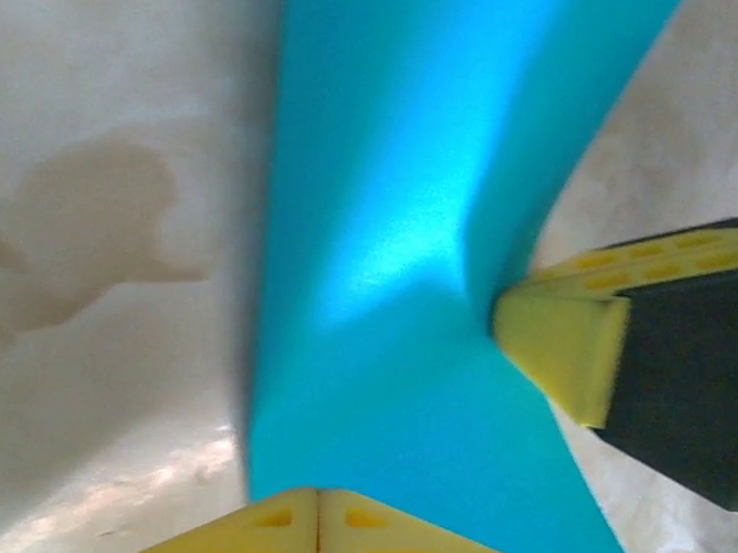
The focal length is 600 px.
**Question:** Could you work out the distance between the spot at pixel [167, 379] and the spot at pixel [327, 222]?
a: 0.04 metres
b: 0.02 metres
**Answer:** a

**Question:** What is the range offset of the spot at pixel [416, 344] behind the spot at pixel [327, 222]?
a: 0.03 metres
b: 0.04 metres
**Answer:** a

**Question:** how far away is the spot at pixel [167, 379] from the camera in this shot
a: 0.01 metres
b: 0.11 metres
c: 0.05 metres
d: 0.03 metres
**Answer:** b

**Question:** Please tell me the depth of the spot at pixel [136, 101] as seen from the camera.
a: 0.10 metres
b: 0.06 metres
**Answer:** a

**Question:** Please give distance of the spot at pixel [136, 101] from the spot at pixel [639, 474].
a: 0.43 metres
b: 0.13 metres
c: 0.08 metres
d: 0.24 metres
**Answer:** d

